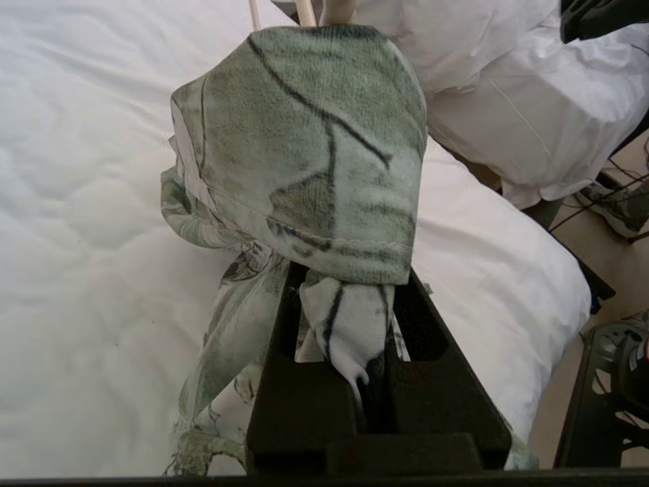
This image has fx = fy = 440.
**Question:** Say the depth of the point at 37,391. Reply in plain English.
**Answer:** 28.9 centimeters from the camera.

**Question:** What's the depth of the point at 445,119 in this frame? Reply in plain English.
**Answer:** I'd estimate 108.2 centimeters.

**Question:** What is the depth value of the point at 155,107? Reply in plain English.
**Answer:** Approximately 45.6 centimeters.

